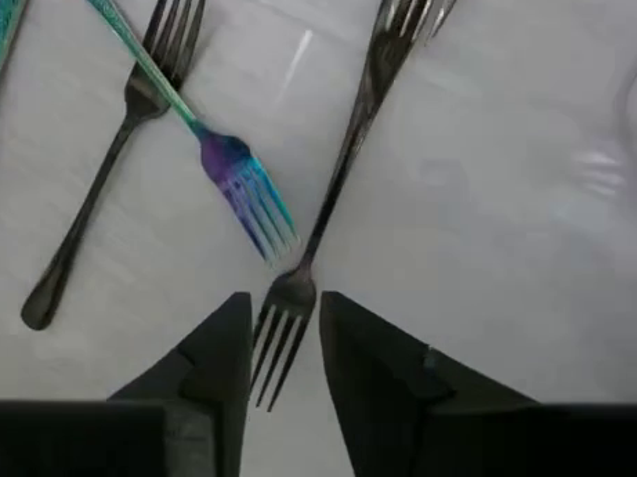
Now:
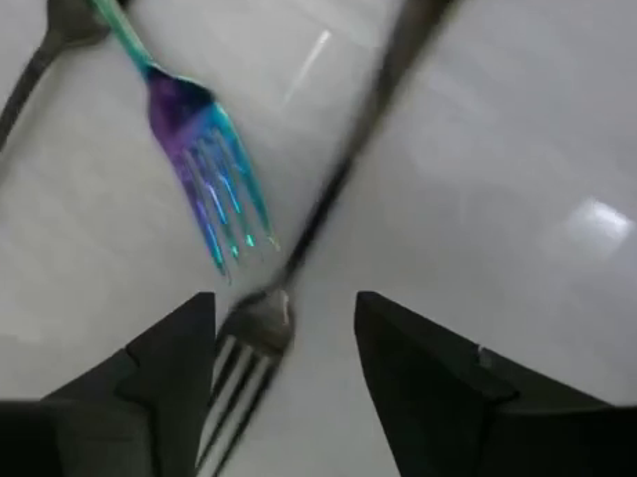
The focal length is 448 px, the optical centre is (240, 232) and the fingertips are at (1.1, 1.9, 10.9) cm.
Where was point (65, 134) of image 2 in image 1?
[141, 178]
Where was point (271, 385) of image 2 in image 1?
[304, 337]
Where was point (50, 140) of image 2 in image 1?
[132, 184]
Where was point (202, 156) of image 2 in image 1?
[244, 190]
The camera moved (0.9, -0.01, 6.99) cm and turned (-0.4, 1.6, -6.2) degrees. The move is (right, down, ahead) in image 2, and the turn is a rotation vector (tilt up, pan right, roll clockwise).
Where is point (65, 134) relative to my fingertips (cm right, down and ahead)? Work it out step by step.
In image 1: (141, 178)
Lens distortion: small
With the camera's turn undone = (141, 178) rotated by (0.4, -1.6, 6.2) degrees = (134, 163)
Shift in x = 134 − 65 = 69 px
Pixels from centre = 134 − 240 = -106 px
Depth = (focal length × move right − pixels from centre × move ahead) / shift = (448 × 0.9 − (-106) × 6.99) / 69 = (403.2 − (-740.94)) / 69 = 1144.14 / 69 = 16.6 cm
Right of the camera = (x − centre x) × depth / focal length = (65 − 240) × 16.6 / 448 = -6.5 cm
Down from the camera = (y − centre y) × depth / focal length = (134 − 232) × 16.6 / 448 = -3.6 cm
Offset = (right, down, depth) − fingertips = (-6.5, -3.6, 16.6) − (1.1, 1.9, 10.9) = (-7.6, -5.5, 5.7) cm
Between the fingers? no
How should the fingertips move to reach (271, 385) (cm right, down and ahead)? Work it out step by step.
In image 1: (304, 337)
Lens distortion: small
With the camera's turn undone = (304, 337) rotated by (0.4, -1.6, 6.2) degrees = (280, 339)
Shift in y = 339 − 385 = -46 px
Pixels from centre = 339 − 232 = 107 px
Depth = (focal length × move down − pixels from centre × move ahead) / shift = (448 × (-0.01) − 107 × 6.99) / (-46) = (-4.48 − 747.93) / (-46) = -752.41 / (-46) = 16.4 cm
Right of the camera = (x − centre x) × depth / focal length = (271 − 240) × 16.4 / 448 = 1.1 cm
Down from the camera = (y − centre y) × depth / focal length = (385 − 232) × 16.4 / 448 = 5.6 cm
Offset = (right, down, depth) − fingertips = (1.1, 5.6, 16.4) − (1.1, 1.9, 10.9) = (0.0, 3.7, 5.5) cm
Between the fingers? no
